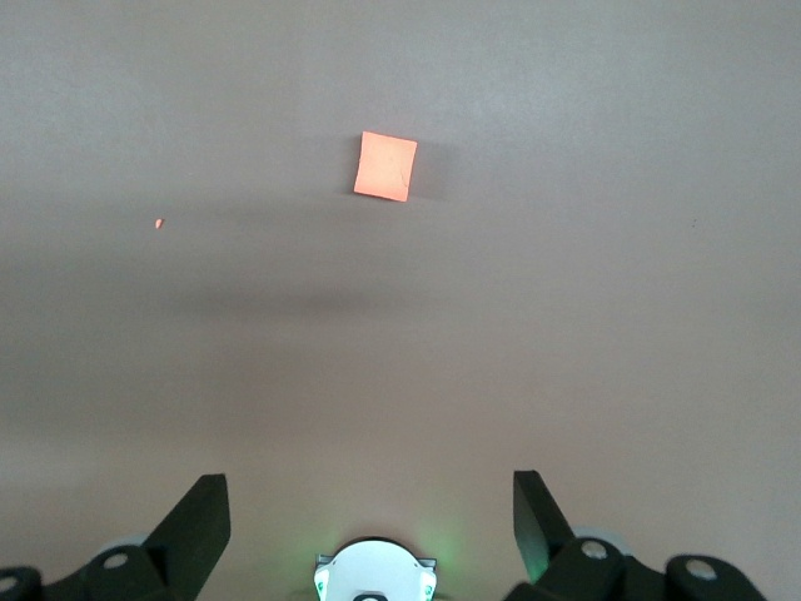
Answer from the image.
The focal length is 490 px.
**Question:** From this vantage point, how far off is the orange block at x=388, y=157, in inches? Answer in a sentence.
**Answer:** The camera sees the orange block at x=388, y=157 at a depth of 21 inches.

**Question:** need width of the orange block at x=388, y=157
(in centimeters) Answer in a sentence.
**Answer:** Width-wise, the orange block at x=388, y=157 comes in at 6 centimeters.

